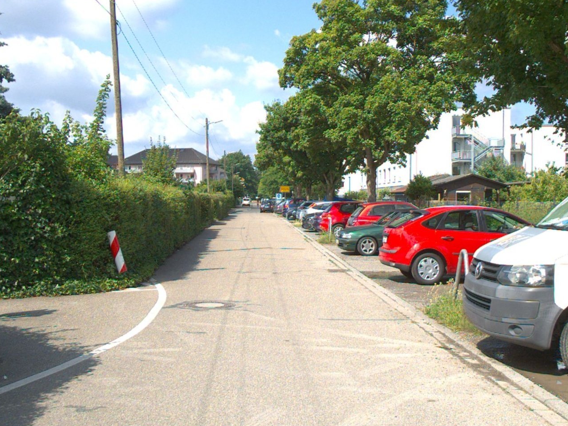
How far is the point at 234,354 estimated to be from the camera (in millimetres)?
7391

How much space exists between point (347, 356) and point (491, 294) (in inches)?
60.5

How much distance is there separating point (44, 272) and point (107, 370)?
5.62 meters

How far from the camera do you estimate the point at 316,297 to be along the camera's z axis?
1187 centimetres

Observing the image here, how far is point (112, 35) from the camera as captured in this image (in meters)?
19.2

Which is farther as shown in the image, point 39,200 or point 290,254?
point 290,254

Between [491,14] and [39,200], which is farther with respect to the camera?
[39,200]

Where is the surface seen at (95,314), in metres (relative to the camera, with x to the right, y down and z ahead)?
(-2.55, 1.31, 9.74)

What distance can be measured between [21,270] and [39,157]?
177 cm

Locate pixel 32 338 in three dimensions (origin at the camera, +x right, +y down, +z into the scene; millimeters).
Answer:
(-2822, 1339, 8076)

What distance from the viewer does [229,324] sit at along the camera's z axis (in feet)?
30.0

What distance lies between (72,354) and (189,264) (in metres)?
10.4

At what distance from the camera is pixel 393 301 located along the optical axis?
1151 cm

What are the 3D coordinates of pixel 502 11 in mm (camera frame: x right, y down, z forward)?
(2507, -2200, 8302)

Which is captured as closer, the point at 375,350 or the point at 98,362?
the point at 98,362

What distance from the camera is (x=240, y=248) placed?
77.1 feet

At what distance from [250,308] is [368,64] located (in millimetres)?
15908

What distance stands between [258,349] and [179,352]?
852mm

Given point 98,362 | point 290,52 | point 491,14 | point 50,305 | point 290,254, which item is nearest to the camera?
point 98,362

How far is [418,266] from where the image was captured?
14.0 meters

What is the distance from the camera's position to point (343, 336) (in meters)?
8.35

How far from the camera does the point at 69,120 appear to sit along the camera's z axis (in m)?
13.6

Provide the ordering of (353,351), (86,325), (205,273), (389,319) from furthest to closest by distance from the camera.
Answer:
1. (205,273)
2. (389,319)
3. (86,325)
4. (353,351)
